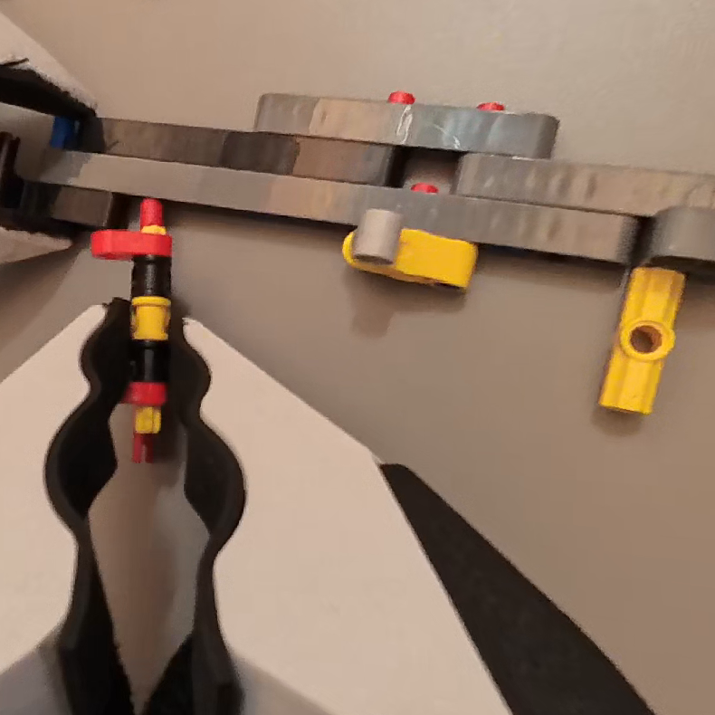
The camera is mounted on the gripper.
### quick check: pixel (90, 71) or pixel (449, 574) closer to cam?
Pixel (449, 574)

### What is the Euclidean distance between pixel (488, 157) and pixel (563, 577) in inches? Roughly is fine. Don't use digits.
Three inches

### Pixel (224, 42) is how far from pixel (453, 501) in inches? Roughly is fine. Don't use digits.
Four inches

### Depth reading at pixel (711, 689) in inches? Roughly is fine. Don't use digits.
Five inches

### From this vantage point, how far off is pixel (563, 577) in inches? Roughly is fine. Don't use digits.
Six inches

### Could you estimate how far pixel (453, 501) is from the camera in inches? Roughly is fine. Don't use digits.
Six inches

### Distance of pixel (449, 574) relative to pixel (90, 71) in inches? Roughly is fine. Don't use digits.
Five inches

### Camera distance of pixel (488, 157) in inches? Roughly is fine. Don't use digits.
Six inches

